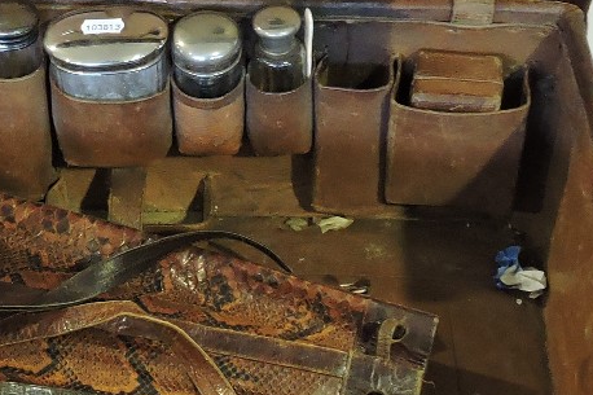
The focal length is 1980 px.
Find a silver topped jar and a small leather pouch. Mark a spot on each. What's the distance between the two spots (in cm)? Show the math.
Silver topped jar: at (108, 53), depth ≈ 107.6 cm
Small leather pouch: at (456, 152), depth ≈ 108.2 cm
Offset in the image plane ≈ 19.8 cm
Depth offset = 108.2 − 107.6 = 0.6 cm
Total distance = √(offset in the image plane² + depth offset²) = √(19.8² + 0.6²) = 19.8 cm
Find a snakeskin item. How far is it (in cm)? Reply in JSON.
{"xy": [154, 337], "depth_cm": 101.6}
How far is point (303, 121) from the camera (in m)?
1.10
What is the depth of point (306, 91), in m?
1.09
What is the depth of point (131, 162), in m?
1.12
